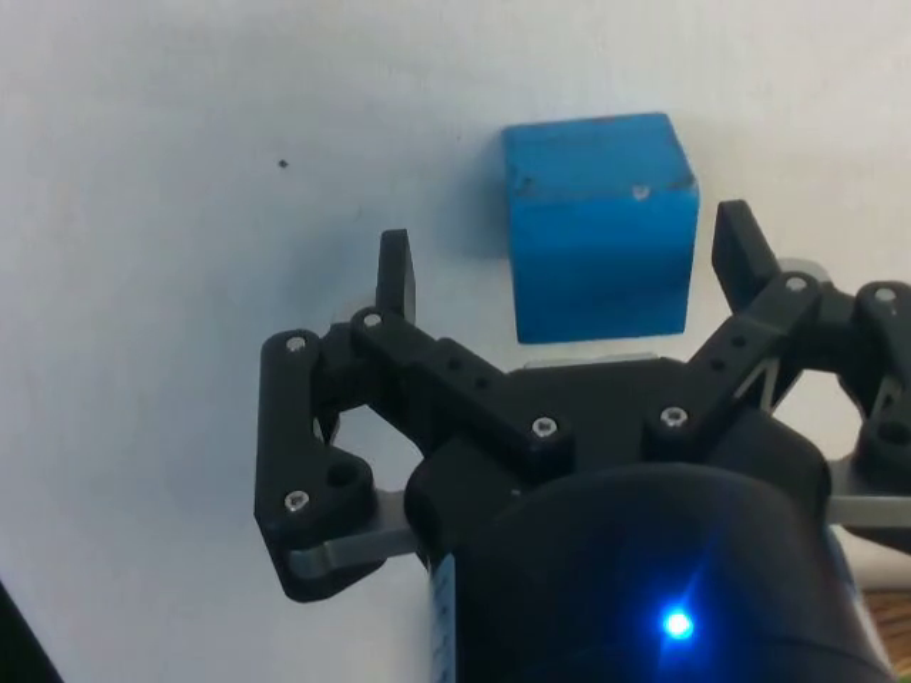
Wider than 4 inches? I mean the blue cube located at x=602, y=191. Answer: No
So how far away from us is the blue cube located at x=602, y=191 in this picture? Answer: Around 9.1 inches
